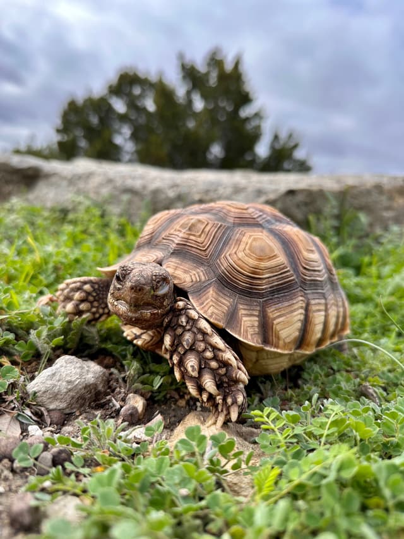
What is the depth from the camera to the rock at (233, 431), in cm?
19.3
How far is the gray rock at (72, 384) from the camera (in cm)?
20.2
